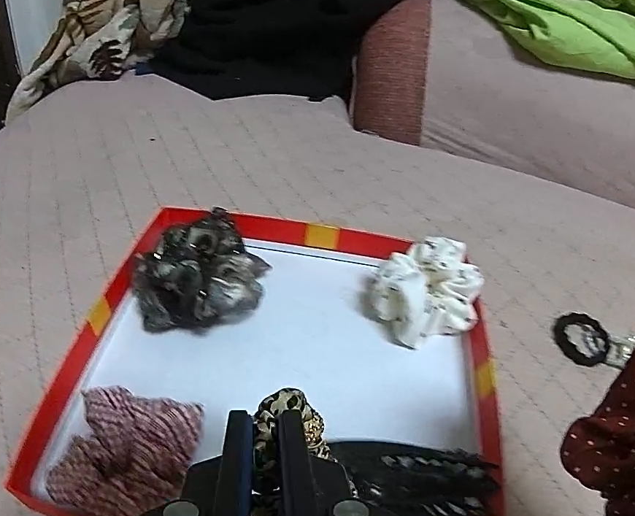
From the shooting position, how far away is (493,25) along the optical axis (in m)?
0.562

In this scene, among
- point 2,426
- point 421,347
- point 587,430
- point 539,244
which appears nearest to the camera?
point 587,430

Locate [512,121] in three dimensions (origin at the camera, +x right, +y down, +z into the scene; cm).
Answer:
(27.9, -19.8, 57.9)

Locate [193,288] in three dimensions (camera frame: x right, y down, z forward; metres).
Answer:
(-0.079, 0.019, 0.280)

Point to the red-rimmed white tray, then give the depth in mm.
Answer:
[93,318], 271 mm

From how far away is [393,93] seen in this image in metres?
0.606

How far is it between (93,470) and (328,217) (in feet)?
1.034

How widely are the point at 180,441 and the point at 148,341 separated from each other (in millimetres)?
99

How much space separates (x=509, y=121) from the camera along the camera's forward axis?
1.902 feet

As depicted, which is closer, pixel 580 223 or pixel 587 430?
pixel 587 430

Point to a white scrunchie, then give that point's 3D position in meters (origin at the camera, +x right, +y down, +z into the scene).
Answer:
(427,290), at (0.074, 0.021, 0.295)

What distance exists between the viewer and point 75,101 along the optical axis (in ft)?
2.045

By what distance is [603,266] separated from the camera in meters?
0.429

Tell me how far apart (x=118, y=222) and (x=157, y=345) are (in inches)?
6.76

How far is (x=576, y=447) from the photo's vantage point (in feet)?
0.437

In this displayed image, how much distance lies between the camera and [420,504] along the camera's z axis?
192 millimetres

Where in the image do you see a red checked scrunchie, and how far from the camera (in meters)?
(131, 450), 0.200 meters

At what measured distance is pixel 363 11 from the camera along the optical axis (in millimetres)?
592

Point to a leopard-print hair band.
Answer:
(283, 399)

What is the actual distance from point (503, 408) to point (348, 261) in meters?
0.172

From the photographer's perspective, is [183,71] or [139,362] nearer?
[139,362]

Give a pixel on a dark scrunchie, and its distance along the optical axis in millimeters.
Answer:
(198, 276), 283 millimeters
